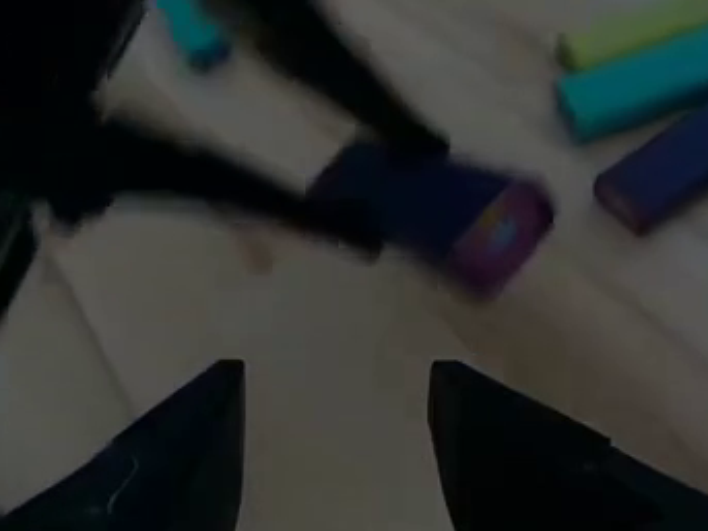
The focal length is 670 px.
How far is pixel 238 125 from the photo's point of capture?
12.67 inches

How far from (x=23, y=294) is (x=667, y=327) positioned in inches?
10.47

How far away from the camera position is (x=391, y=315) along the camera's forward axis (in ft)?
0.83

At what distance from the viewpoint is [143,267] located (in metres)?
0.29

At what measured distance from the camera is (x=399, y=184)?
0.513 ft

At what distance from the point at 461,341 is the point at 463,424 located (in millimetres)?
154

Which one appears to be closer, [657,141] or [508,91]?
[657,141]

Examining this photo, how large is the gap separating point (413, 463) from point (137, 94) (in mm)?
245

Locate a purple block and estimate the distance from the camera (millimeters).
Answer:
[436, 203], 142 millimeters

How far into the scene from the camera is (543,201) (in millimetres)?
135

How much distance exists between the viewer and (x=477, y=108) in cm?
29.3

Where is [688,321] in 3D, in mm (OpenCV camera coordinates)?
(107, 18, 230)

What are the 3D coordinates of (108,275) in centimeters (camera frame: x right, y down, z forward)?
(-11.2, 0.5, 29.4)

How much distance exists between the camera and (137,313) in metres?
0.28

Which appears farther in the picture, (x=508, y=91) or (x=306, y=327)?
(x=508, y=91)

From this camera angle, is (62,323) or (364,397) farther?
(62,323)

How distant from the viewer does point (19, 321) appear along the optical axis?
0.957 feet
